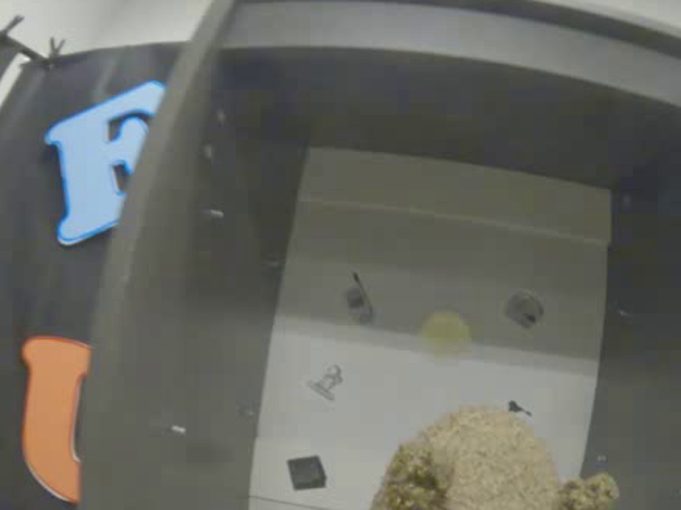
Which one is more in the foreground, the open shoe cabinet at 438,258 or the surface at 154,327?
The surface at 154,327 sits closer.

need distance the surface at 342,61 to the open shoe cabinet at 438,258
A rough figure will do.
About 265 millimetres.

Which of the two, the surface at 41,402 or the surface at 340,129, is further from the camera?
The surface at 41,402 is further away.

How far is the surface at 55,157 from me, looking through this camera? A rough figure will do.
Estimated at 877 millimetres.

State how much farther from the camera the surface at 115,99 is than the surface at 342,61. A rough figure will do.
561 millimetres.

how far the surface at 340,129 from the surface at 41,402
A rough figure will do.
Approximately 668 millimetres.

